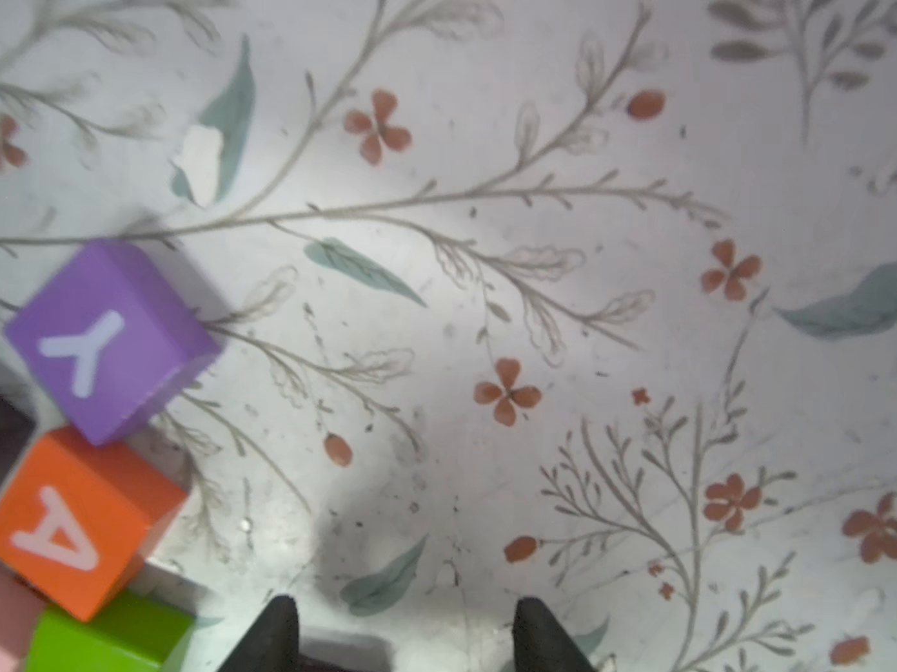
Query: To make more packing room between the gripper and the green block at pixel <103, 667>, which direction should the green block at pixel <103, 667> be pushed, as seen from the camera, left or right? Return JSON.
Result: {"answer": "left"}
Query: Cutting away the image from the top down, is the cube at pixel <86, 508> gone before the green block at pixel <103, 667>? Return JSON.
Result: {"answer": "yes"}
